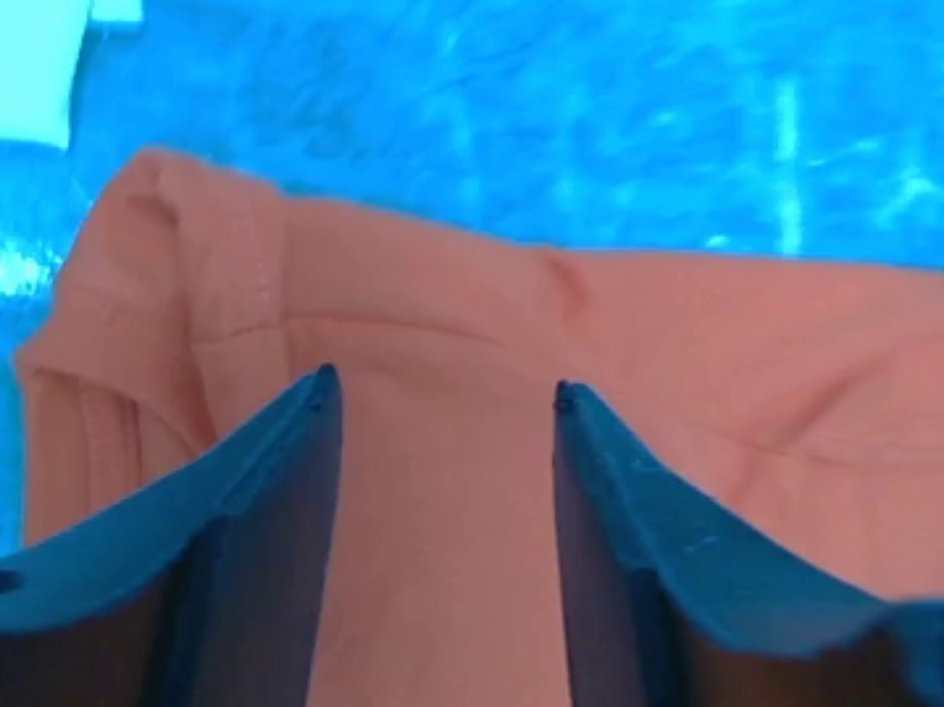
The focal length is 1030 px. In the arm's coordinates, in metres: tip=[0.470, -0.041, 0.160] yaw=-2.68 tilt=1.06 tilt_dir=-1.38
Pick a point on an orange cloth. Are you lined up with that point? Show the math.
Orange cloth: at (937, 432)
Spot straight below the gripper: (234, 396)
Gap right in the picture ≈ 0.262 m
Gap up in the picture ≈ -0.010 m
Picture right, in the arm's axes = (cos(yaw), sin(yaw)) = (cos(-2.68), sin(-2.68)) = (-0.895, -0.445)
Picture up, in the arm's axes = (-sin(yaw), cos(yaw)) = (0.445, -0.895)
Move = gap right × picture right + gap up × picture up = 0.262 × (-0.895, -0.445) + (-0.010) × (0.445, -0.895) = (-0.239, -0.108) m
Target = tip + move = (0.470, -0.041) + (-0.239, -0.108) = (0.231, -0.149) m
Distance to move = √((-0.239)² + (-0.108)²) = 0.262 m
Lined up (within 0.02 m)? 0.262 ≥ 0.02, so no
